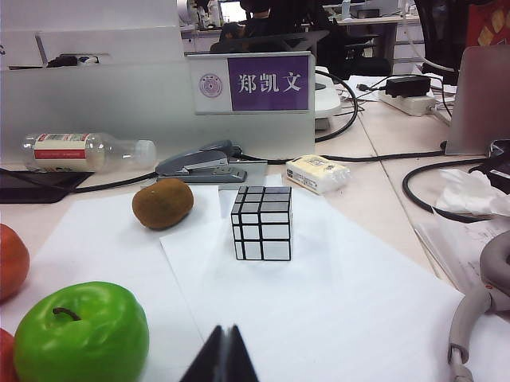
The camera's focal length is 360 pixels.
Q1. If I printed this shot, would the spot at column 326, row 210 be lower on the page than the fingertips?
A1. no

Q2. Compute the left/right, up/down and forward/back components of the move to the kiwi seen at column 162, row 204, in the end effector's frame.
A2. 112 mm left / 157 mm down / 291 mm forward

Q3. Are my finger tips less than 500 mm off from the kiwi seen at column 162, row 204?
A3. yes

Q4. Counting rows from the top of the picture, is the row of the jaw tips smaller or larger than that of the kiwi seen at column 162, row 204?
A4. larger

